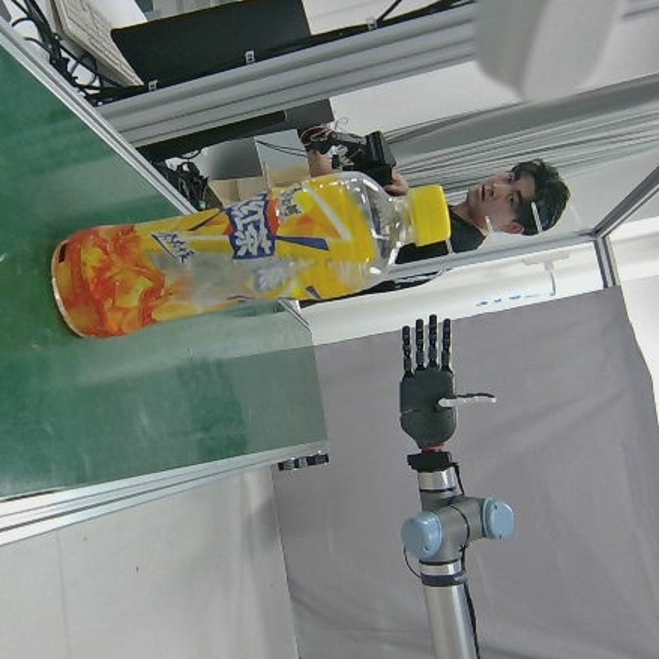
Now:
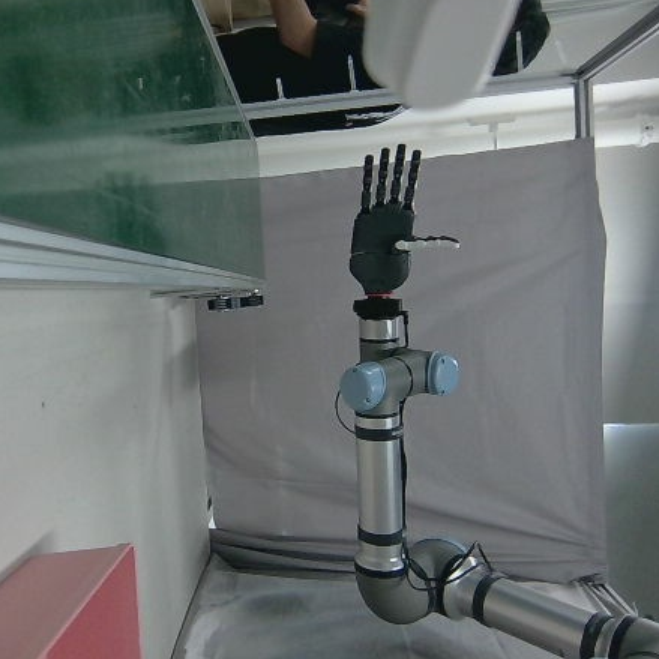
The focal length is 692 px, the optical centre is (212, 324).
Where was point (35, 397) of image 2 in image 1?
[131, 563]
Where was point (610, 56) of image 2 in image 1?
[616, 217]
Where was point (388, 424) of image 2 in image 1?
[450, 569]
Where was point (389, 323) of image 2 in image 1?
[443, 474]
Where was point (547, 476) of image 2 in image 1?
[634, 615]
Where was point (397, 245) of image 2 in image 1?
[440, 403]
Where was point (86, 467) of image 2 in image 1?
[176, 622]
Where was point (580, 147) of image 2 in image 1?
[609, 295]
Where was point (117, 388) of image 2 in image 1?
[200, 549]
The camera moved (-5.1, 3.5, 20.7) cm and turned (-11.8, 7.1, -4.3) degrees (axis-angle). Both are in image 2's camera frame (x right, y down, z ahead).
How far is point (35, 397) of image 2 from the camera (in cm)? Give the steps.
Match in image 1: (131, 563)
Lens distortion: small
Without the rotation = (131, 563) rotated by (11.8, -7.1, 4.3) degrees = (36, 406)
Parallax in y = 406 - 397 = 9 px, too small to triangulate
Depth by eye ~ 74.0 cm
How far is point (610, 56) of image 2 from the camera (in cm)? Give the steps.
Match in image 1: (616, 217)
Lens distortion: small
Without the rotation = (616, 217) rotated by (11.8, -7.1, 4.3) degrees = (536, 104)
Parallax in x = 536 - 610 = -74 px
Pixels from centre = 536 - 212 = 324 px
Depth = (focal length * move right - pixels from centre * move ahead) / parallax = (692 * (-5.1) - 324 * 20.7) / (-74) = (-3529.2 - 6706.8) / (-74) = -10236 / (-74) = 138.3 cm
